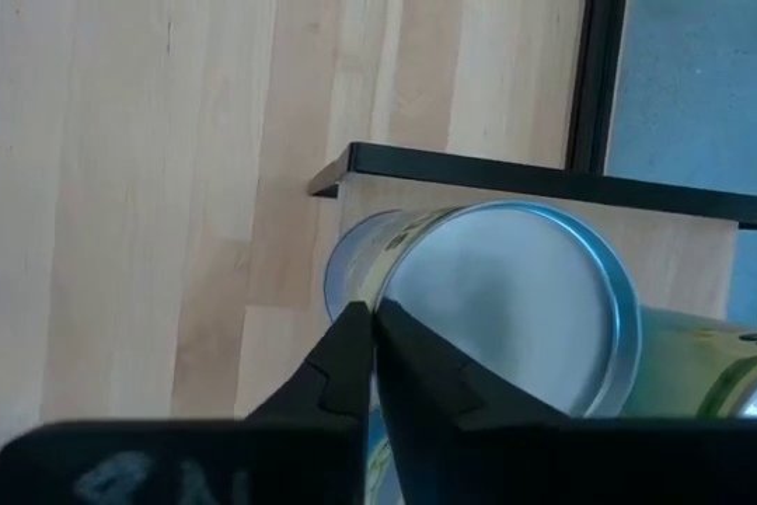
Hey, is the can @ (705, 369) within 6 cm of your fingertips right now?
No
